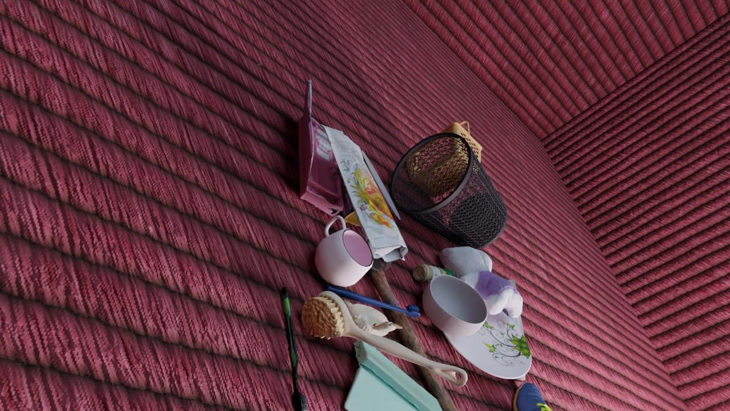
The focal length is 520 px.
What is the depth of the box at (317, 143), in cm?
100.8
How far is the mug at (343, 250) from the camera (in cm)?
87.1
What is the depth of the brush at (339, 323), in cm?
77.3
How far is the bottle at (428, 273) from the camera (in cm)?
112.4
